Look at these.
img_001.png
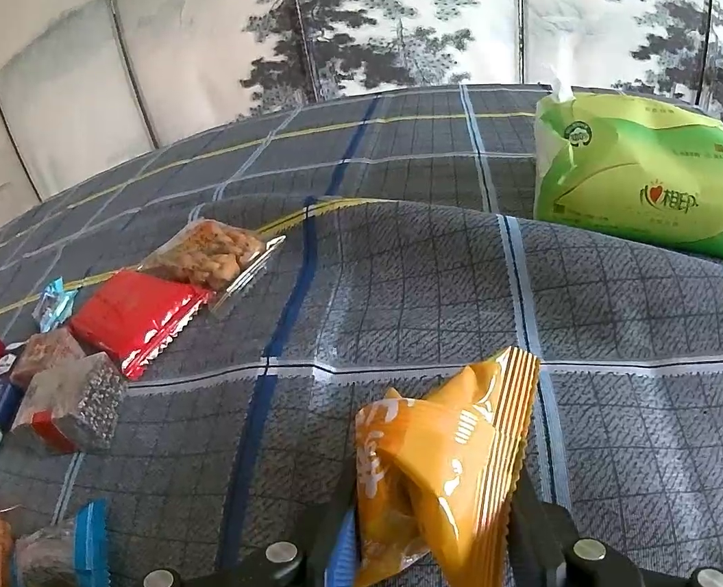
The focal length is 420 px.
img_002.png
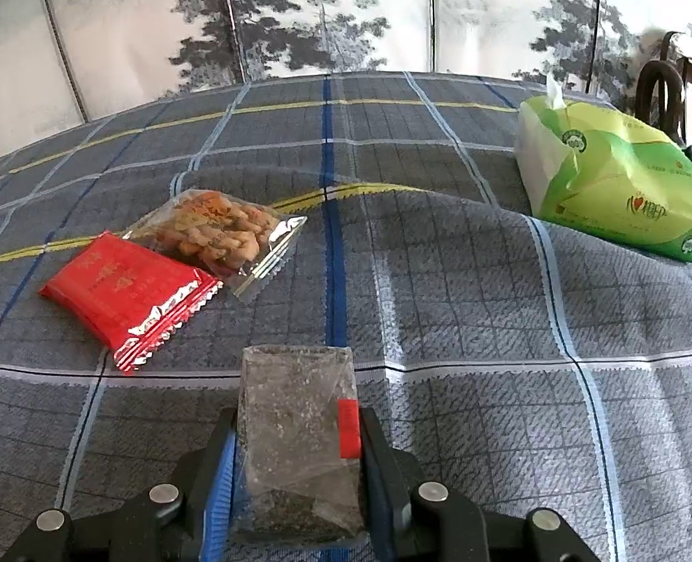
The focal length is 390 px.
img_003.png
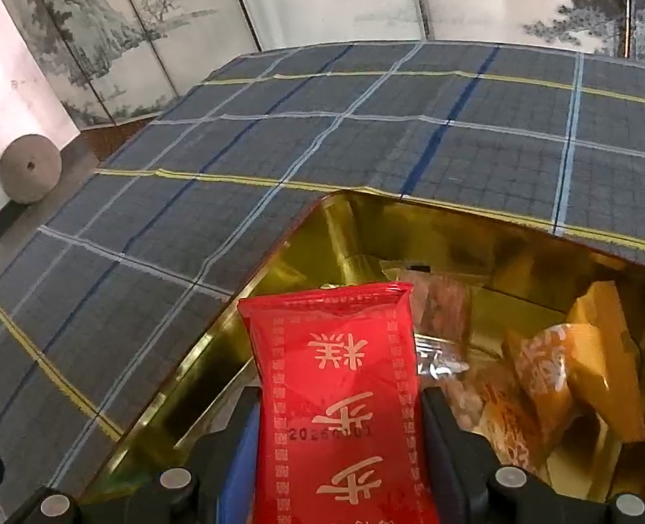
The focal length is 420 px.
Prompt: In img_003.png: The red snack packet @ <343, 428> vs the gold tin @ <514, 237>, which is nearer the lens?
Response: The red snack packet

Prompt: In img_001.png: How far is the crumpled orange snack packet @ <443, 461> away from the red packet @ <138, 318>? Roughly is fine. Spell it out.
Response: Eighteen centimetres

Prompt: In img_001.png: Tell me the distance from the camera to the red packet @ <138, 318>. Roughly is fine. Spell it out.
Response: Twenty centimetres

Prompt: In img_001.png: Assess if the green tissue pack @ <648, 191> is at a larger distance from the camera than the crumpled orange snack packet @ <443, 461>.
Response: Yes

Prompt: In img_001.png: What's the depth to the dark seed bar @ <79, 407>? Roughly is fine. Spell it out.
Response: Fifteen centimetres

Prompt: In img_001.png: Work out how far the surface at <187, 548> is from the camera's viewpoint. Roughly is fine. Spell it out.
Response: Twelve centimetres

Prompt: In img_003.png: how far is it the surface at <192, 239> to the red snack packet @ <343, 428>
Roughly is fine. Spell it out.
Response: Twenty-four centimetres

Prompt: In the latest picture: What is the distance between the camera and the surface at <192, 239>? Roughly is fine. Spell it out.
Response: Thirty-one centimetres

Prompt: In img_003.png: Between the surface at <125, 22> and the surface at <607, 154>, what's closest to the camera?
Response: The surface at <607, 154>

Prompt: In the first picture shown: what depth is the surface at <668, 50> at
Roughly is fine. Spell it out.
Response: Seventy-two centimetres

